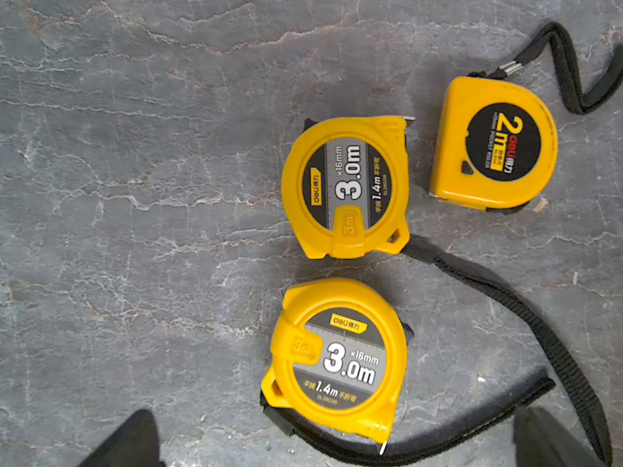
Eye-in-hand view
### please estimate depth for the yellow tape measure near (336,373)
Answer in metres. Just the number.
0.180

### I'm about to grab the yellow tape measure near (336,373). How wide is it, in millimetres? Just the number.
58

